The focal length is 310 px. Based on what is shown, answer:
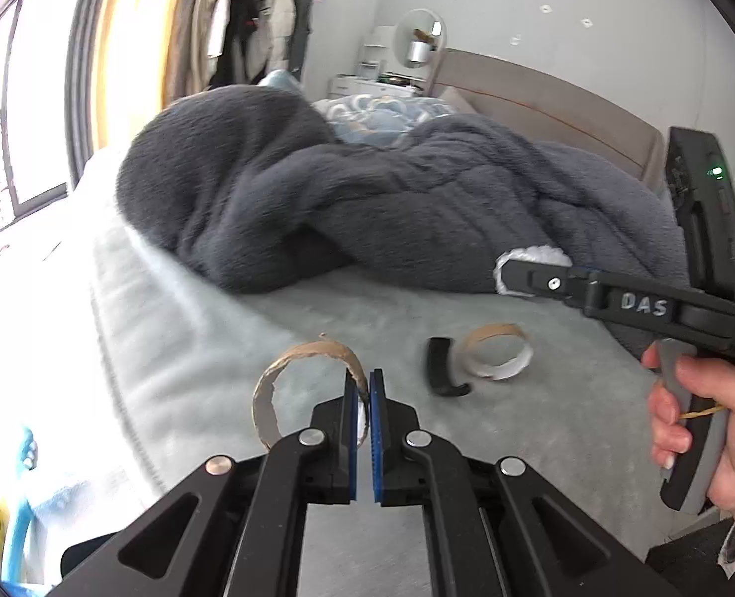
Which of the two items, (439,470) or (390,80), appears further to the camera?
(390,80)

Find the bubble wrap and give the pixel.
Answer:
(534, 257)

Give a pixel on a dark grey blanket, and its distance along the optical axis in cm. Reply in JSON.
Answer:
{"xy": [366, 205], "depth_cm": 23.5}

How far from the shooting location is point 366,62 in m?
1.99

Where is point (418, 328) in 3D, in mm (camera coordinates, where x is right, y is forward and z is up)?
(45, 268, -27)

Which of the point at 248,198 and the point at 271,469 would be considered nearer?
the point at 271,469

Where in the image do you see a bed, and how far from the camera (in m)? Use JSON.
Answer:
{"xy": [541, 443], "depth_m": 0.177}

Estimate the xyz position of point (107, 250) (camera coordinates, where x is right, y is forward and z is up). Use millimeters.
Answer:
(-313, 267, 59)

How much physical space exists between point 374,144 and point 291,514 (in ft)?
2.08

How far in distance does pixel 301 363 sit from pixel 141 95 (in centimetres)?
182.2

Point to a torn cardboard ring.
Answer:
(291, 368)

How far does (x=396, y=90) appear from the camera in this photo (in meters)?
1.76

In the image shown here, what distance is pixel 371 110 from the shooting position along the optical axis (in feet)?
2.44

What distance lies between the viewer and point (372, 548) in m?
0.11

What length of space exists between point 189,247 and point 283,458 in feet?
0.78

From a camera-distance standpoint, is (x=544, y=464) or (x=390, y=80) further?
(x=390, y=80)

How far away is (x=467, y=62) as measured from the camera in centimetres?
152.2

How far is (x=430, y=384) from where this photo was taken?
213mm

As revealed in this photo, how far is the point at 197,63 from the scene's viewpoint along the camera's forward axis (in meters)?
1.01

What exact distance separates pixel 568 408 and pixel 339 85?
254.0cm

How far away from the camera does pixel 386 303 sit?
288 mm
